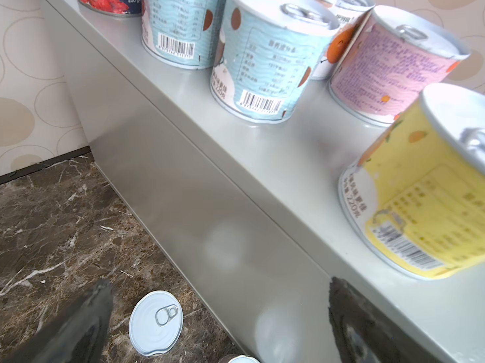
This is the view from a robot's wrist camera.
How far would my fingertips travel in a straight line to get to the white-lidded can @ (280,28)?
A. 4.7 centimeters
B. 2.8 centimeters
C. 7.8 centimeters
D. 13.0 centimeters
D. 13.0 centimeters
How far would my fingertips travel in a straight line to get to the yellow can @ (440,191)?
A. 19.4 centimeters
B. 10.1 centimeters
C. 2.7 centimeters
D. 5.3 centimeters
B. 10.1 centimeters
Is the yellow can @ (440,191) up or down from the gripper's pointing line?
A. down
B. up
B. up
